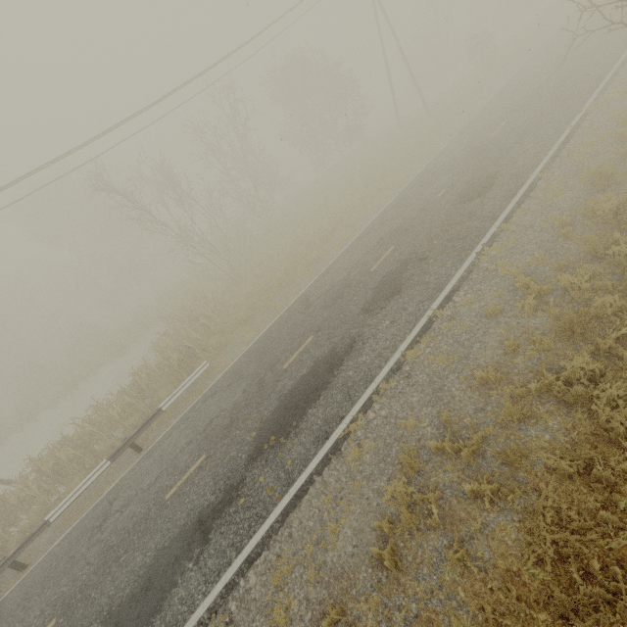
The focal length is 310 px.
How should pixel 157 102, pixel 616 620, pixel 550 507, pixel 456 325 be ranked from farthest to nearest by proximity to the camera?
pixel 157 102
pixel 456 325
pixel 550 507
pixel 616 620

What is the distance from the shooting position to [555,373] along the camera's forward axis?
233 inches

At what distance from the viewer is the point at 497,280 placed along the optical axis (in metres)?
8.52

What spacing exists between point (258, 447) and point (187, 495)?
2.44 metres

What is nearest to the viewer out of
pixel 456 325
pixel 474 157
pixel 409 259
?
pixel 456 325

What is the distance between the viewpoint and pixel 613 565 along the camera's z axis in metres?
3.99

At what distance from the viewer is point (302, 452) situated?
7.69 meters

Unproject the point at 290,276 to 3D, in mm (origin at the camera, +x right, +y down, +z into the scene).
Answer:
(-1243, -1983, 16922)

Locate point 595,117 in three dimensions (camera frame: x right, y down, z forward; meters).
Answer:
(10.68, -7.45, 11.89)

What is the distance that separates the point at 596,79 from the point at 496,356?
51.5ft

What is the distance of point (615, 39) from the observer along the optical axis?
15922 mm

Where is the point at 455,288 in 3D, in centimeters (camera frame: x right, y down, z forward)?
(411, -72, 909)

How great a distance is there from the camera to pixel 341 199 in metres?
23.0

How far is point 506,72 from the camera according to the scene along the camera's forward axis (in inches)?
952

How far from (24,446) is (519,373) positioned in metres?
33.9

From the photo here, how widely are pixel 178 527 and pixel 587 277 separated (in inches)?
441

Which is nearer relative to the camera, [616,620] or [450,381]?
[616,620]

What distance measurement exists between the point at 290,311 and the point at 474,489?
10066 mm

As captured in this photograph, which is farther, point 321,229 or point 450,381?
point 321,229

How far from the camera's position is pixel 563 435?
5203 mm

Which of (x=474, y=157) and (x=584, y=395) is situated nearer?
(x=584, y=395)

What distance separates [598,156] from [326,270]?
33.8 feet

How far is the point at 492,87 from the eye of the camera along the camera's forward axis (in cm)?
2336
